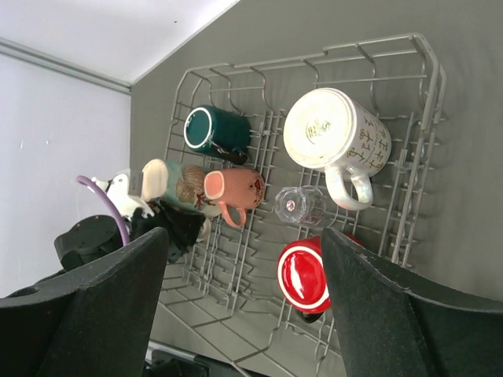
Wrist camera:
- Someone named the side of the pink mug at 236,188 that the cup is on and got it right. Which side did they name, left or right?
a: right
b: left
- a
- Imagine walking toward the camera from a point far beyond both objects along its line of sight. Which would you reach second, the cup or the pink mug at 236,188?
a: the cup
b: the pink mug
- a
- To drag a cursor across this photo from the cup to the pink mug at 236,188, which way would you move the mouse, right or left?
a: left
b: right
- a
